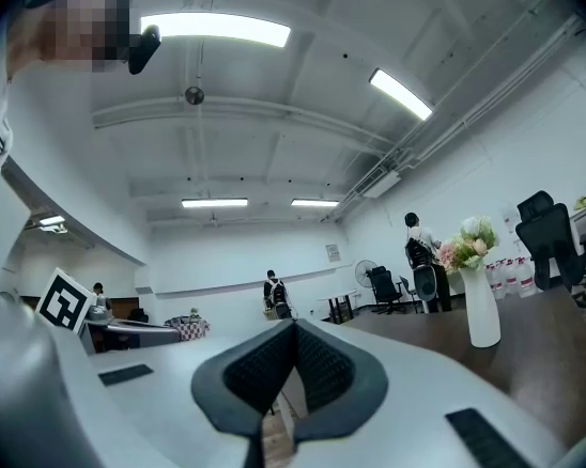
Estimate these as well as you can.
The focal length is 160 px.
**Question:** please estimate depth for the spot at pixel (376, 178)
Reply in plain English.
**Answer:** About 307 cm from the camera.

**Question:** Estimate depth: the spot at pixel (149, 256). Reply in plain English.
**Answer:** The camera is 298 cm from the spot at pixel (149, 256).

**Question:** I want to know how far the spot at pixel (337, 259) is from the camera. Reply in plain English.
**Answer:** Estimated at 472 cm.

